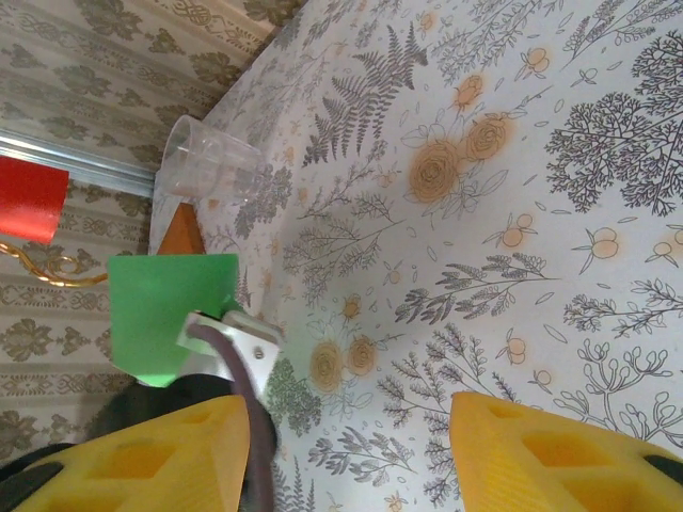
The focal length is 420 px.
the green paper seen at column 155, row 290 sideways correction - Left 11 cm
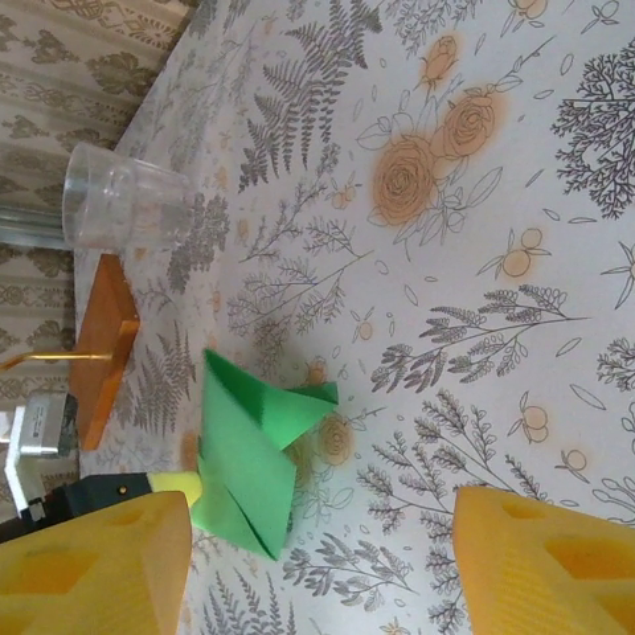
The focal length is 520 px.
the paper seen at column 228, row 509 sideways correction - Left 6 cm
